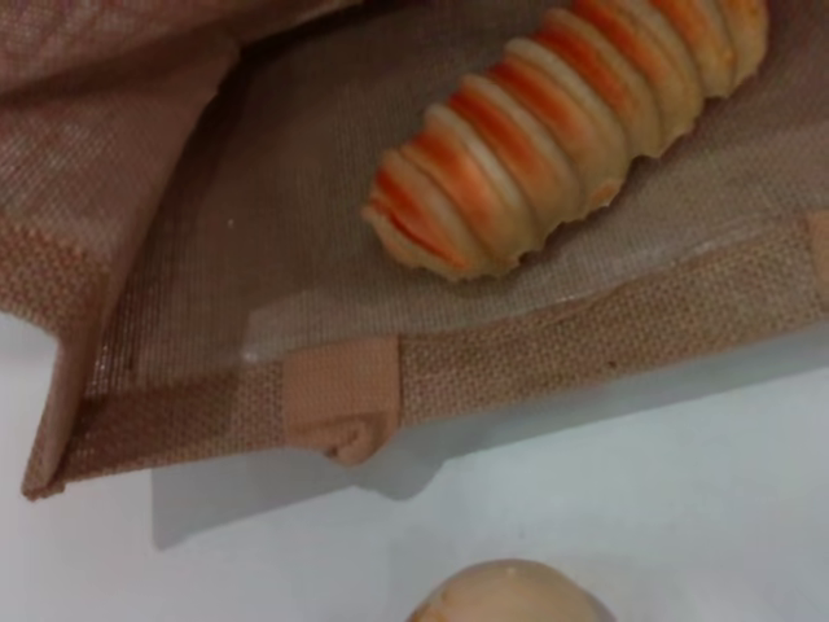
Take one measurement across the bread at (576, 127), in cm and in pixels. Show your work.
Real span ≈ 6.0 cm
Edge pixels: (510, 41), (621, 184)
Span in the image = √((621 − 510)² + (184 − 41)²) = 181 px
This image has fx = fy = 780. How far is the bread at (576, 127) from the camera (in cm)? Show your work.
Distance from the camera = focal length × real span ÷ span in the image = 780 × 6.0 ÷ 181 = 25.9 cm
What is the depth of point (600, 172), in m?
0.248
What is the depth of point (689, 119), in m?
0.254
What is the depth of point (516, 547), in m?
0.248
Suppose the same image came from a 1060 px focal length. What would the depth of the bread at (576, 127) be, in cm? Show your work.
Distance from the camera = focal length × real span ÷ span in the image = 1060 × 6.0 ÷ 181 = 35.1 cm
